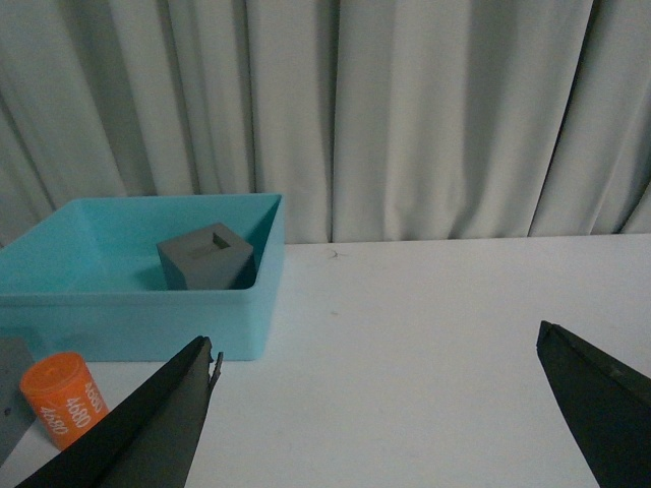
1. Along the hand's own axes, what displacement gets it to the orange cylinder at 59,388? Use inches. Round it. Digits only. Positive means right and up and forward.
[-9, -8, 6]
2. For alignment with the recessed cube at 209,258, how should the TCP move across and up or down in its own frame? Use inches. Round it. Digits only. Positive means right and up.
[-6, -7]
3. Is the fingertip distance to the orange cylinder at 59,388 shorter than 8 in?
no
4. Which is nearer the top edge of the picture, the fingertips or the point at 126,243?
the point at 126,243
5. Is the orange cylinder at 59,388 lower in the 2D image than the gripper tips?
yes
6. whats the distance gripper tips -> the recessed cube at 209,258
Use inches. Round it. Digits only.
16
